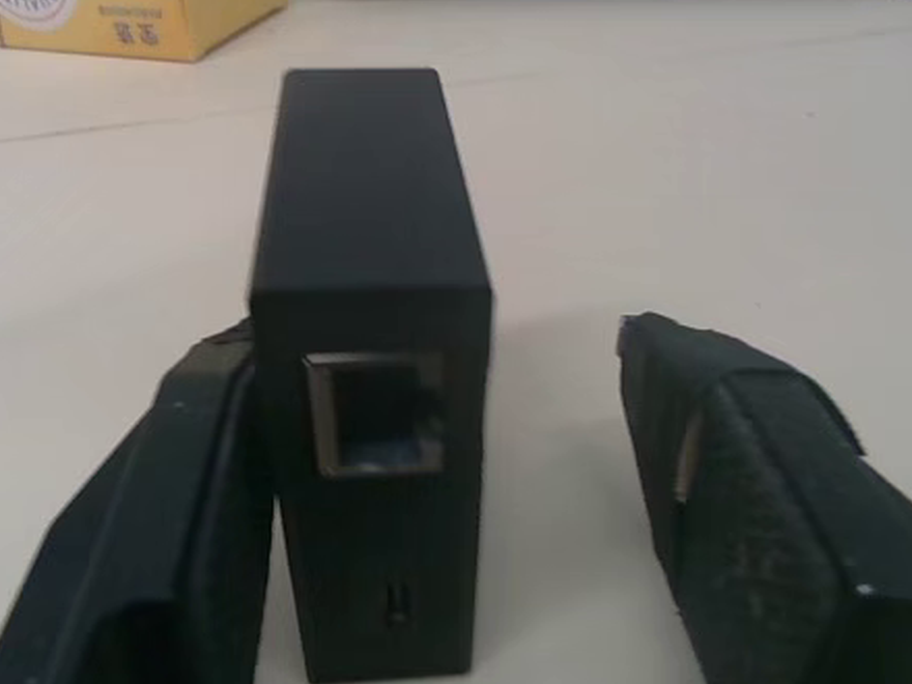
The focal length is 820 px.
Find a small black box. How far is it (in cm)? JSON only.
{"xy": [372, 299], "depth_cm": 6.8}
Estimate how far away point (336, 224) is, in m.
0.075
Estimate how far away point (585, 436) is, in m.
0.113
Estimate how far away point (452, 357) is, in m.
0.071
